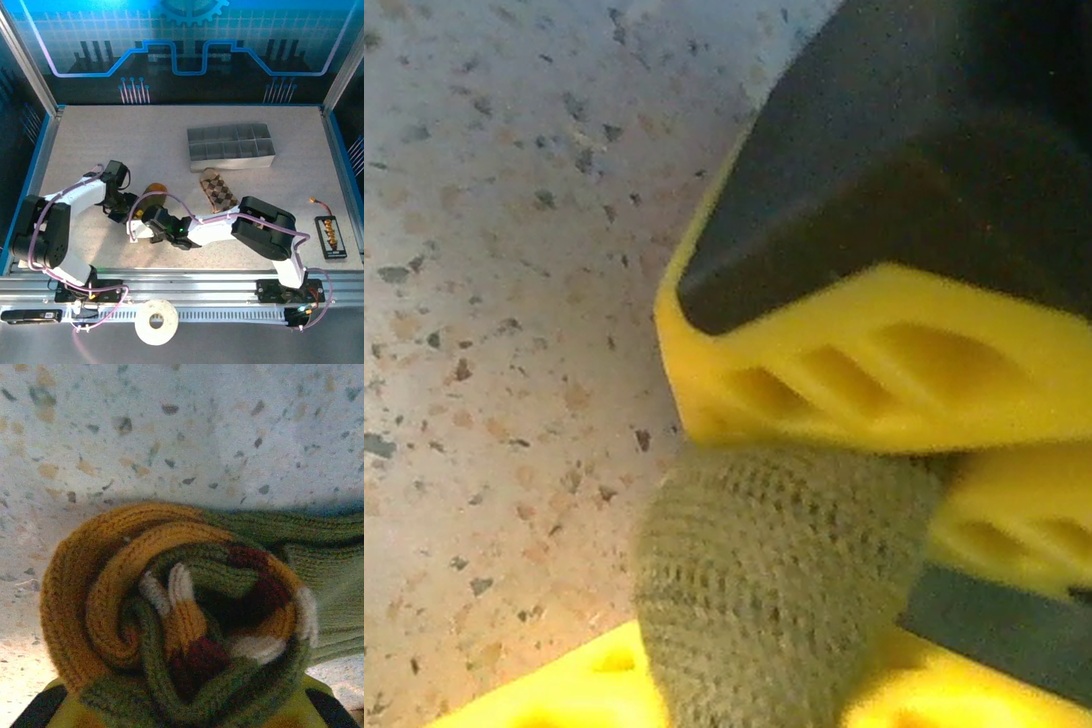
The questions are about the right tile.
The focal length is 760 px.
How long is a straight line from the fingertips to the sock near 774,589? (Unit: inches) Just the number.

1.0

